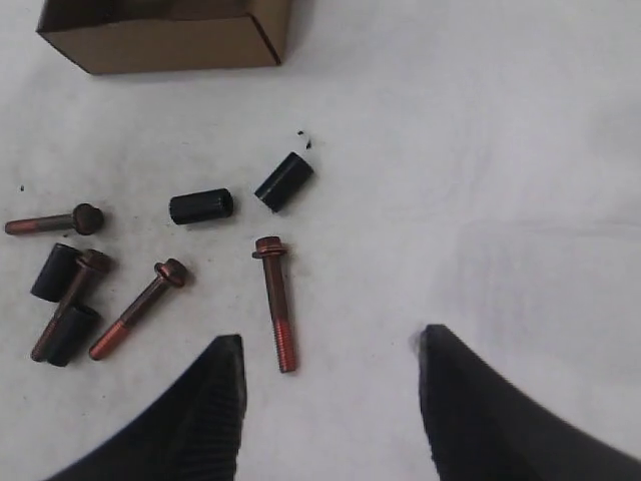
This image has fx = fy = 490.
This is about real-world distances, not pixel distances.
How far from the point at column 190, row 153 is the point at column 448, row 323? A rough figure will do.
18 centimetres.
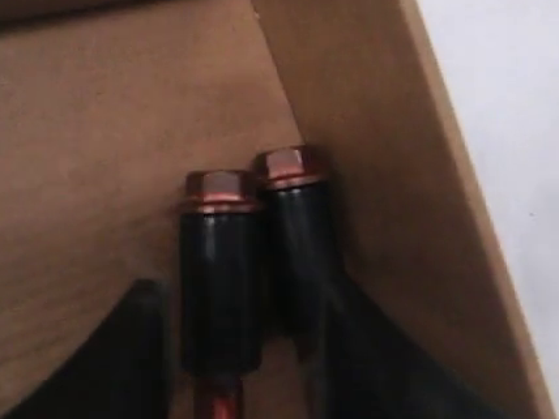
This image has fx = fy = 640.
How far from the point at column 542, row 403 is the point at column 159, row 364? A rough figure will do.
7 centimetres.
